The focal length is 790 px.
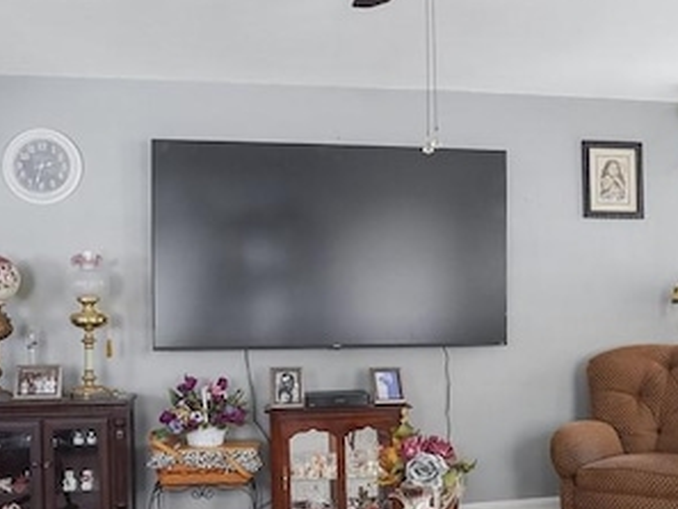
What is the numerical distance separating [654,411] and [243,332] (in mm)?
2200

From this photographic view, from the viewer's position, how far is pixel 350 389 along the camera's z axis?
4.36 metres

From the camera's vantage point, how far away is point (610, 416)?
4077 mm

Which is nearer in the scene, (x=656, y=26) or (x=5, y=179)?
(x=656, y=26)

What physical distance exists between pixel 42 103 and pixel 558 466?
10.7 ft

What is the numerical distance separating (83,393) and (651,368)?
2.93 m

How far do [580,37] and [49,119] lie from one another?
2762 millimetres

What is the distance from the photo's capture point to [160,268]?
13.4 feet

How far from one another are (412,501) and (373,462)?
199cm

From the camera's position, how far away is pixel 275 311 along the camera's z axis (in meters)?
4.13

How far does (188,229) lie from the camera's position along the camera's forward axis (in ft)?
13.4

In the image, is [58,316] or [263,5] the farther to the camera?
[58,316]

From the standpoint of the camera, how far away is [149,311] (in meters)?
4.32

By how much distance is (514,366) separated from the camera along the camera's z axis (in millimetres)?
4512

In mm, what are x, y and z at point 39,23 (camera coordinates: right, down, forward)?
(-1310, -1004, 3706)

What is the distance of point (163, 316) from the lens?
4069mm

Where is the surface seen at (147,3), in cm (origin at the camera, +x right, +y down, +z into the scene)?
(-79, -103, 347)

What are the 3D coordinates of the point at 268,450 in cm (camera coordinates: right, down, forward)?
(-38, 106, 420)

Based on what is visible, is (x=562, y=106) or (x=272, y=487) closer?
(x=272, y=487)

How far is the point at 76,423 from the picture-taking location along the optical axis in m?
3.80

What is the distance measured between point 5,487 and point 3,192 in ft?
5.03
